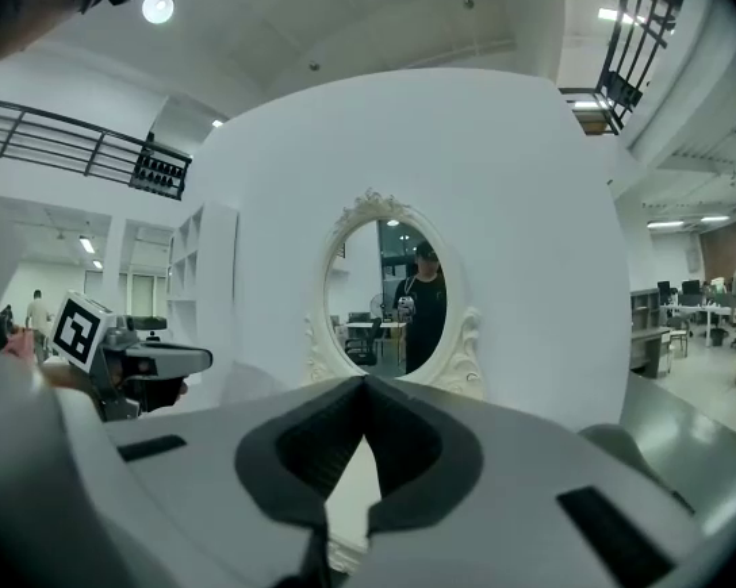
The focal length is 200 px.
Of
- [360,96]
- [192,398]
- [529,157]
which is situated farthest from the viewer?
[192,398]

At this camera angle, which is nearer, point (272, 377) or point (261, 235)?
point (272, 377)

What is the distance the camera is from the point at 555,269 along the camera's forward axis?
1.506 ft

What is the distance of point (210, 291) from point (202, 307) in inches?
4.51

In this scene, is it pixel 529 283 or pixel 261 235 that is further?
pixel 261 235

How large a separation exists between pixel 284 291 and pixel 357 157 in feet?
2.28

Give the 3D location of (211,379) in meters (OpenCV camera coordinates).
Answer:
(-0.959, 0.542, 1.037)

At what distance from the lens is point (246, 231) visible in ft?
3.81

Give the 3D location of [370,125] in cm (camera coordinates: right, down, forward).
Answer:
(1.2, -73.6, 72.5)

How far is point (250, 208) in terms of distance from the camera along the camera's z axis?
1.15 metres

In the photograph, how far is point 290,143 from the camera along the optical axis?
984mm

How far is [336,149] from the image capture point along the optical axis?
0.81m

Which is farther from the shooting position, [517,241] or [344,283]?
[344,283]

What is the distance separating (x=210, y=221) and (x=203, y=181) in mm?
1234

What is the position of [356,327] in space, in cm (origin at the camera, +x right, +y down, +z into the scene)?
(-4.2, 12.5, 74.7)

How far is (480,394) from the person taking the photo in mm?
525

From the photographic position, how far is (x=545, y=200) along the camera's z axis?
46.1cm

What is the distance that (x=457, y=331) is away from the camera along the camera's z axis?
1.826 feet

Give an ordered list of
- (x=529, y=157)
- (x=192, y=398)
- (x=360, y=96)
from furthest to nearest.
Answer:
(x=192, y=398)
(x=360, y=96)
(x=529, y=157)

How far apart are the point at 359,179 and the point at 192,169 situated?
3.03 m

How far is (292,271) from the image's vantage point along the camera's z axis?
0.92m

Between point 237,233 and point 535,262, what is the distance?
5.223 feet

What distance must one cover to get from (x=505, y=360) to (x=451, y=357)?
0.16 metres
